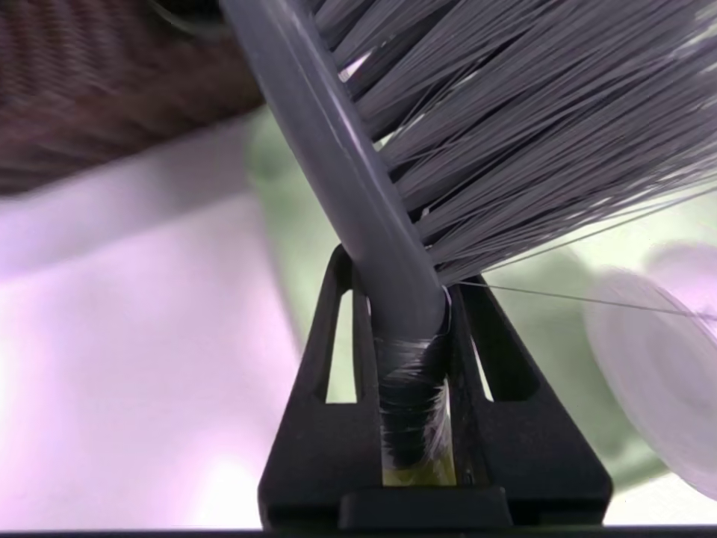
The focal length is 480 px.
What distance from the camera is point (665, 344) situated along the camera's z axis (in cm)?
19.1

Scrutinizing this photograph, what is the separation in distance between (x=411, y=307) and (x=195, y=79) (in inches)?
5.89

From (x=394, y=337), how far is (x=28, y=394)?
25.5 cm

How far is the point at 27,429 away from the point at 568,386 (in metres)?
0.30

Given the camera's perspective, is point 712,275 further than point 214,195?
No

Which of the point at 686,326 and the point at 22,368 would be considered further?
the point at 22,368

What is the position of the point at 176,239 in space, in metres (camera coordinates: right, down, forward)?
(-0.108, -0.017, 0.286)

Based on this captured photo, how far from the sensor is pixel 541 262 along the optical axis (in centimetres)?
27.4

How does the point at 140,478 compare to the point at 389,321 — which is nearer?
the point at 389,321

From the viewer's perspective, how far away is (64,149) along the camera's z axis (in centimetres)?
23.9

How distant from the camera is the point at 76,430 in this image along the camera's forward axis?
10.31 inches

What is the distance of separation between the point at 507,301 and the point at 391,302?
0.18 metres

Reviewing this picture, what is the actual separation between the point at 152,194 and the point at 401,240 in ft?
0.77

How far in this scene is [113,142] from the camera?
0.832 ft

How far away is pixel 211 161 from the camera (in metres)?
0.30

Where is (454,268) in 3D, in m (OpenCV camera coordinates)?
(0.022, 0.000, 0.111)

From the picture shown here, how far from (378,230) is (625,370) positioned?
0.19 meters

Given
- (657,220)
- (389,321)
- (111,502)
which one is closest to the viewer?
(389,321)

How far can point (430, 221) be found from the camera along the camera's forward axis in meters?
0.11

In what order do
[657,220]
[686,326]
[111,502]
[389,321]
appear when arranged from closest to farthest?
1. [389,321]
2. [686,326]
3. [111,502]
4. [657,220]

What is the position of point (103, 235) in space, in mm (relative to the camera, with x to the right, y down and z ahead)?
(-153, -20, 288)

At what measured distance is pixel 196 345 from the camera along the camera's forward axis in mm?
271

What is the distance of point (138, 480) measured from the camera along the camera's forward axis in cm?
25.5
